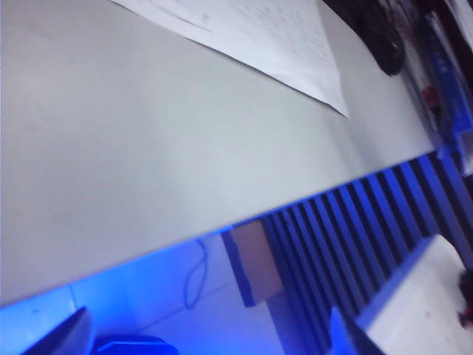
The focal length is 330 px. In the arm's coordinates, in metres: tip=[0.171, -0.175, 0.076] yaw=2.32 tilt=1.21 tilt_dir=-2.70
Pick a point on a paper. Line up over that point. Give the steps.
Paper: at (259, 36)
Going straight down, the gripper lands at: (120, 338)
Gap right in the image ≈ 0.065 m
Gap up in the image ≈ 0.250 m
Image right, in the arm's axes = (cos(yaw), sin(yaw)) = (cos(2.32), sin(2.32)) = (-0.681, 0.732)
Image up, in the arm's axes = (-sin(yaw), cos(yaw)) = (-0.732, -0.681)
Move = gap right × image right + gap up × image up = 0.065 × (-0.681, 0.732) + 0.250 × (-0.732, -0.681) = (-0.227, -0.123) m
Goal = tip + move = (0.171, -0.175) + (-0.227, -0.123) = (-0.056, -0.298) m
Distance to move = √((-0.227)² + (-0.123)²) = 0.258 m
Lined up before moving (within 0.02 m)? 0.258 ≥ 0.02, so no
